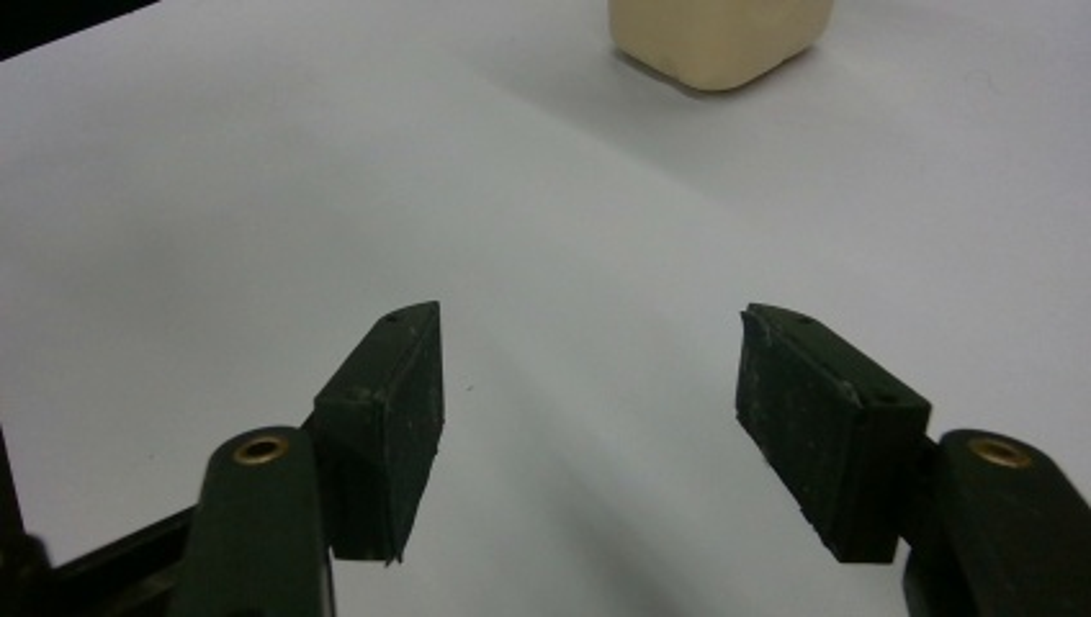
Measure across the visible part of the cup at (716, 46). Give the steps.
Actual size ≈ 8.6 cm
Edge pixels: (616, 46), (809, 46)
Size in pixels = 809 - 616 = 193 px
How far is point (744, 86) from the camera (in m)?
0.250
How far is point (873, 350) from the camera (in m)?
0.161
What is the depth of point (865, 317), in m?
0.168
